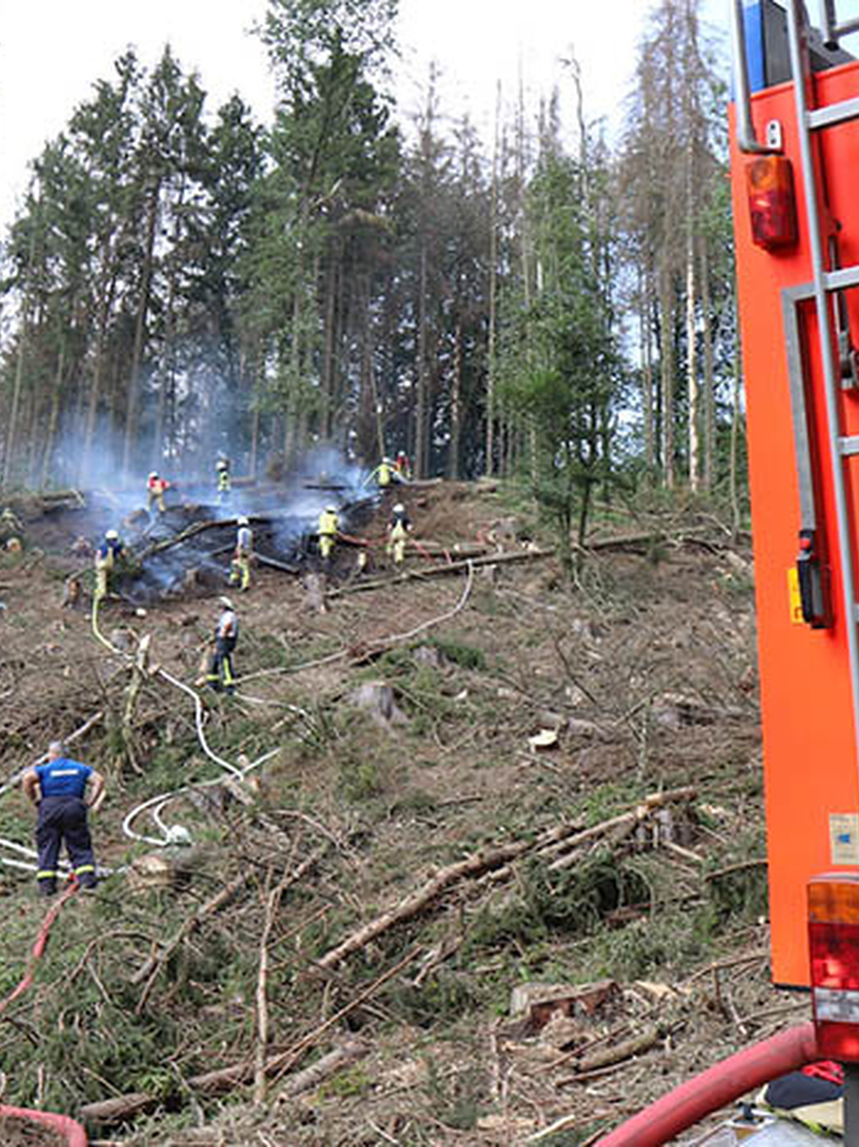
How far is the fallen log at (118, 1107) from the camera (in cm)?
524.2
